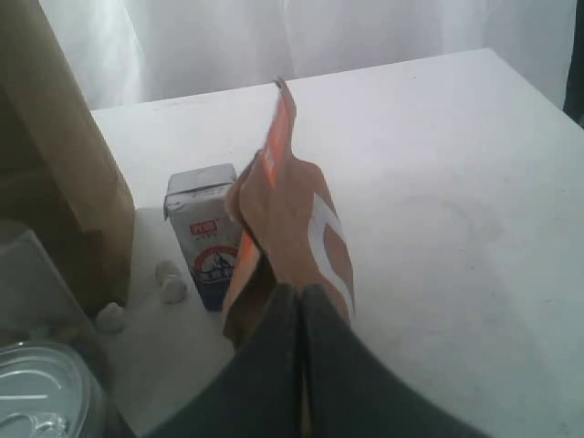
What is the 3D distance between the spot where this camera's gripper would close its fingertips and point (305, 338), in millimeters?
27

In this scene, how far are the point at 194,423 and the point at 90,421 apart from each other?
4.87 inches

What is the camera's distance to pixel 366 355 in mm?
82

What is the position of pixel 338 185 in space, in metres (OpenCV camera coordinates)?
(0.049, -0.014, 0.464)

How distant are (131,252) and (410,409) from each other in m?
0.394

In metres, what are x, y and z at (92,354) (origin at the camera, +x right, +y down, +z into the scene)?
(-0.135, 0.106, 0.309)

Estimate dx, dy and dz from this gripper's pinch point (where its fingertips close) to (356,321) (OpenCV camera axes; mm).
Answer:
(45, 53, 200)

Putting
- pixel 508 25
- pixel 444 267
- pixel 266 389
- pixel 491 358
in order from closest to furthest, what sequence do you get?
pixel 266 389, pixel 491 358, pixel 444 267, pixel 508 25

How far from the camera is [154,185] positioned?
52.4 centimetres

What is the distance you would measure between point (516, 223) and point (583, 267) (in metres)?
0.062

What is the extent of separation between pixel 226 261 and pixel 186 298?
6.9 cm

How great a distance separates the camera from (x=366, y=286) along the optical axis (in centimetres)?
34.5

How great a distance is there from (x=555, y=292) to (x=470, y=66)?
445 mm

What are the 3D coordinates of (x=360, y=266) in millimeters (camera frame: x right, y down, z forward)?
(56, 55, 363)

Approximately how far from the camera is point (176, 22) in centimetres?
74.1

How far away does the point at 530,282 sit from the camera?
0.326 metres

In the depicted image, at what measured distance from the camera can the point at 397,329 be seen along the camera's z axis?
1.014 feet

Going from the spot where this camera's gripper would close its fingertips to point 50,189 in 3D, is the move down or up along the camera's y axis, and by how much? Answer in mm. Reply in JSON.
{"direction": "up", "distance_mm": 40}

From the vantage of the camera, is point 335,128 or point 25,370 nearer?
point 25,370

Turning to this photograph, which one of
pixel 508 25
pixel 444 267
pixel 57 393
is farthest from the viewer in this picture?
pixel 508 25

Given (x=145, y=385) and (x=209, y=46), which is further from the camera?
(x=209, y=46)

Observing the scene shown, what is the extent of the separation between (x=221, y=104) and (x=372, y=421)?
67.6cm

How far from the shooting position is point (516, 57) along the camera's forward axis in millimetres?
762

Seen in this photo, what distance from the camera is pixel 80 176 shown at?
329 millimetres

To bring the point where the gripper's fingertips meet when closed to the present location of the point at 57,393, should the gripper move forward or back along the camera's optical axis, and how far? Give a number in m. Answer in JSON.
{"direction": "forward", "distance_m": 0.051}

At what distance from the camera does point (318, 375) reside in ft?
0.251

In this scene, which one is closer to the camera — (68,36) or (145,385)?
(145,385)
